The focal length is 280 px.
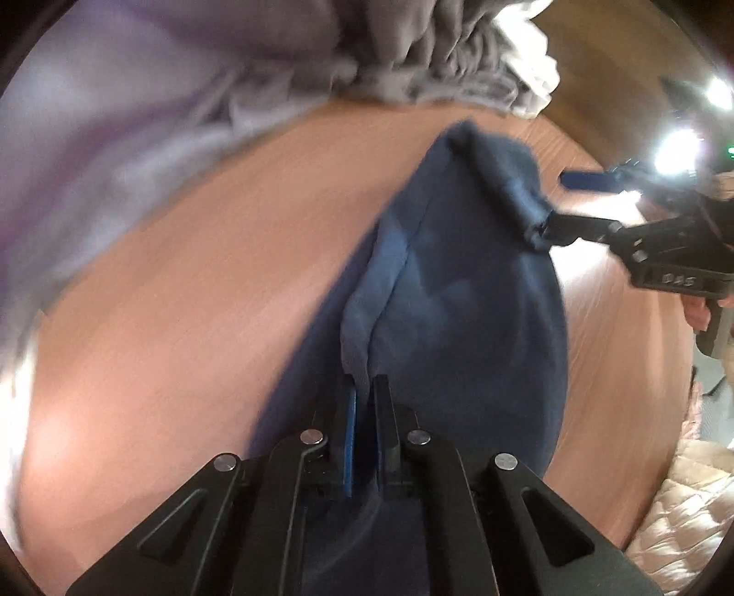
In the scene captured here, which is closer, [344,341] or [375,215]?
[344,341]

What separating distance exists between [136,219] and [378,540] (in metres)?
0.279

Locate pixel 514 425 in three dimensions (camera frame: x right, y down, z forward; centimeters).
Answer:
(8.5, 6.6, 13.4)

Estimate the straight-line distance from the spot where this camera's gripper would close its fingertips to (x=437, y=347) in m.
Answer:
0.044

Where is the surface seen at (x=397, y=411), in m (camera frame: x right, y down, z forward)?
(0.011, 0.034, 0.091)

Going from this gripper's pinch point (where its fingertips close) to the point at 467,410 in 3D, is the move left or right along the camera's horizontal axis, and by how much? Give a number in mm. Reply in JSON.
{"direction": "right", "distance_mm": 55}

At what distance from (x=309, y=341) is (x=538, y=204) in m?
0.217

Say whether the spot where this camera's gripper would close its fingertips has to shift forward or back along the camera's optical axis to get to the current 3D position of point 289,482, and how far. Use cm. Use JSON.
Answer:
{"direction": "back", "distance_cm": 7.3}

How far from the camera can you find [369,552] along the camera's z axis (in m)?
0.105

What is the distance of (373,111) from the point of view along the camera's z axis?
9.59 inches

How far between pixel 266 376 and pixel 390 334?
74mm

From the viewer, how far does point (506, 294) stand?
158mm

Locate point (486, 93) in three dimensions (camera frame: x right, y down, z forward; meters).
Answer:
(0.160, -0.283, 0.264)

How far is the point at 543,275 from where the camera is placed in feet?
0.556

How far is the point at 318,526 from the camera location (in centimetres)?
10.7

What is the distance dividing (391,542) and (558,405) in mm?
128

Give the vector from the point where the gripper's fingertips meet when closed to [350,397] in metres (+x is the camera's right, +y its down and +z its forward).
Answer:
(-0.005, -0.002, -0.029)

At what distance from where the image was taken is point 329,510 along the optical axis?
0.110 metres

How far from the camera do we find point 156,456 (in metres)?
0.126

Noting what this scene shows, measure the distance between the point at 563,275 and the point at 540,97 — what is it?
0.962 feet

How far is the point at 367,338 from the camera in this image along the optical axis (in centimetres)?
14.6

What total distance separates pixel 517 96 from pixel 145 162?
0.439 meters

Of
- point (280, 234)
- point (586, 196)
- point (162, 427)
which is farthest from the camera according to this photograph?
point (586, 196)

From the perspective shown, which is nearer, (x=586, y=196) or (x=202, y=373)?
(x=202, y=373)

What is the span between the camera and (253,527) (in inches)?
1.65

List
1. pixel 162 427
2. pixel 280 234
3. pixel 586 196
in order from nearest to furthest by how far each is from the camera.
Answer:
pixel 162 427 < pixel 280 234 < pixel 586 196

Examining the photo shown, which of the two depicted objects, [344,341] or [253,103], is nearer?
[344,341]
